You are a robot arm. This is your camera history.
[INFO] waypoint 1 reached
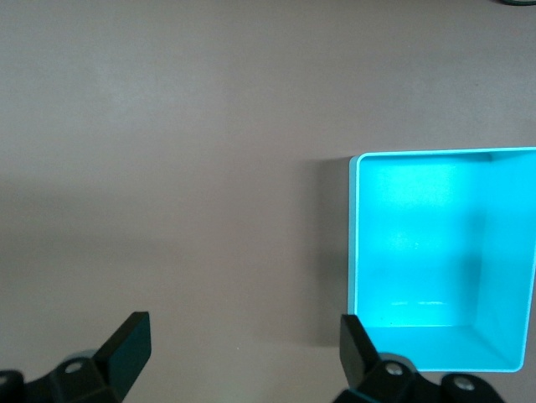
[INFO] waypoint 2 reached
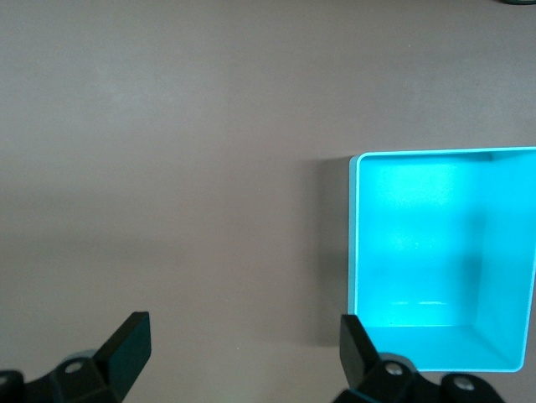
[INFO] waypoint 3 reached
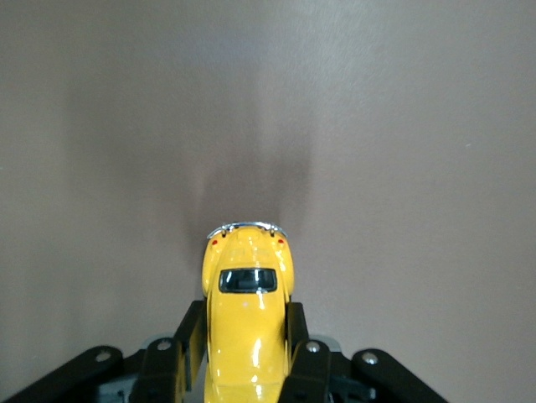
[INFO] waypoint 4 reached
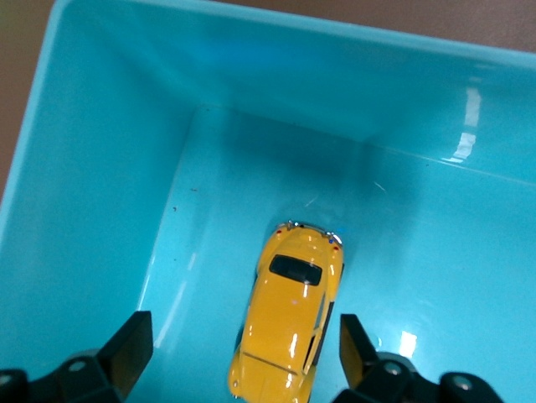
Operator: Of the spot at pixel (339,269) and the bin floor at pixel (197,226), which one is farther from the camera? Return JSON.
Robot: {"answer": "bin floor at pixel (197,226)"}
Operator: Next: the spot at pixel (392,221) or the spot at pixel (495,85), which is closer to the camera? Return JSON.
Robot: {"answer": "spot at pixel (495,85)"}
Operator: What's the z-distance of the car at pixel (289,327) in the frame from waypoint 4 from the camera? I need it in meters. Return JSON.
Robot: {"answer_m": 0.165}
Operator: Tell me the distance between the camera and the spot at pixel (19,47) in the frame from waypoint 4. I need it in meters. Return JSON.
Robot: {"answer_m": 0.255}
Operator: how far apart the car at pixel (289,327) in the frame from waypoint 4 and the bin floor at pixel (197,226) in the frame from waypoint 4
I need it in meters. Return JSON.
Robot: {"answer_m": 0.087}
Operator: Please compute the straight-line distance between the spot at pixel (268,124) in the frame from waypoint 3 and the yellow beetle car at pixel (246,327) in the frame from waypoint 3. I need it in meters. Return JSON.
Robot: {"answer_m": 0.114}
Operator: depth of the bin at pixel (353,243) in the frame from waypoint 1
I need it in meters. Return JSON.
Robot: {"answer_m": 0.467}
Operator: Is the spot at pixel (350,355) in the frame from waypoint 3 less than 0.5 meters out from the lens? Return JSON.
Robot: {"answer": true}
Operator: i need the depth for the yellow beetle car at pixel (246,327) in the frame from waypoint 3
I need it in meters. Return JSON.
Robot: {"answer_m": 0.143}
